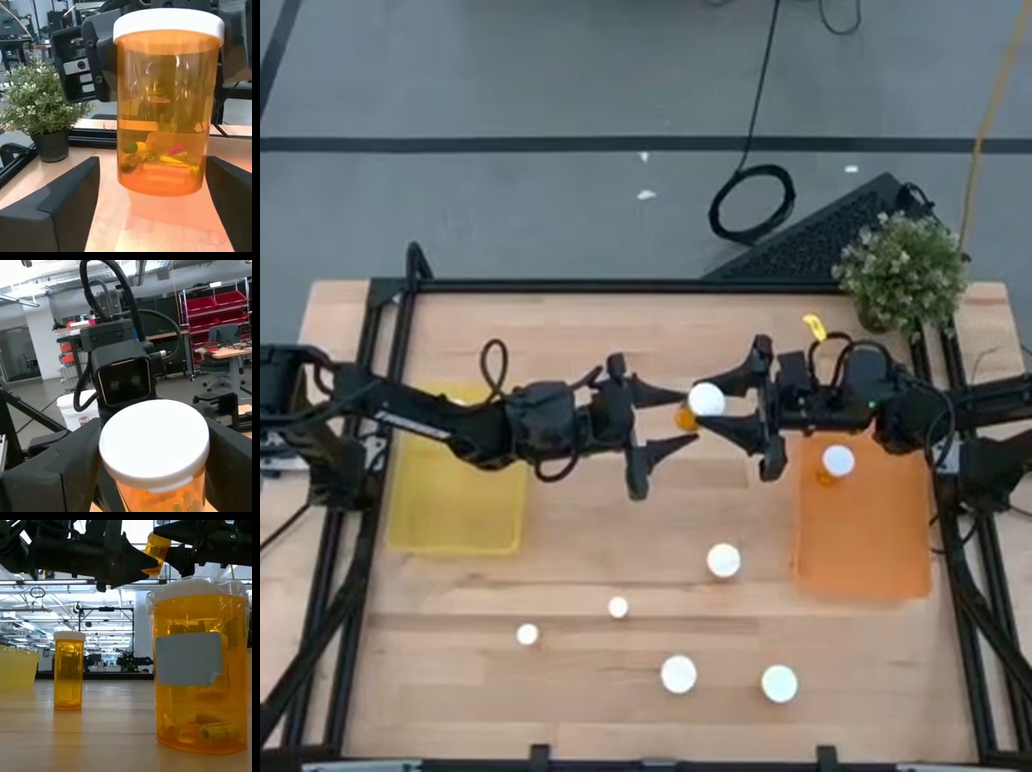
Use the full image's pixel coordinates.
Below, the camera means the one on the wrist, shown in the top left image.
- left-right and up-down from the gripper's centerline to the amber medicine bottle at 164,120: 0 inches to the right, then 1 inch up.
